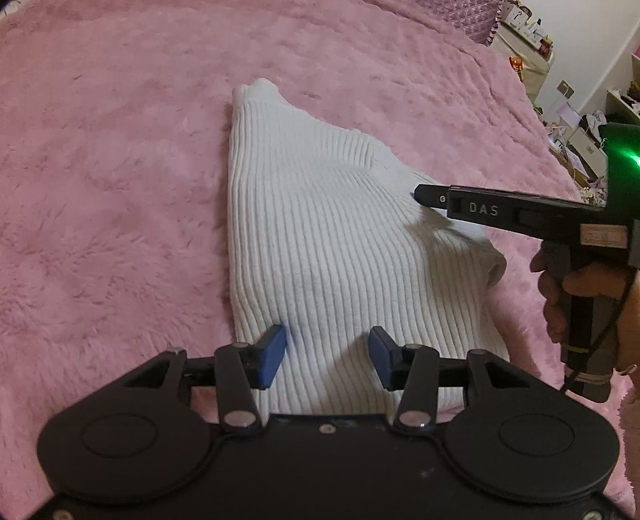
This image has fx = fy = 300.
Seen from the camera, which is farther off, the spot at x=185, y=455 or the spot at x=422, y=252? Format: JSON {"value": "spot at x=422, y=252"}
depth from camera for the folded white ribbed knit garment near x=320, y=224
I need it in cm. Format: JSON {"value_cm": 18.5}
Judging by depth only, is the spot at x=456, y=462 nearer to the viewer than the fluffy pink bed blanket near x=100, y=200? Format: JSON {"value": true}
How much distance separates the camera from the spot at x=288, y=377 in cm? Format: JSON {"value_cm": 13.9}
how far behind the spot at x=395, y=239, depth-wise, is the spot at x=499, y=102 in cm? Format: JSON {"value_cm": 62.2}
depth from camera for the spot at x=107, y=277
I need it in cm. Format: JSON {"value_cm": 14.4}
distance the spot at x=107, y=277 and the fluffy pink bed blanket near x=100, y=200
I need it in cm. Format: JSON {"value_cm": 6.7}
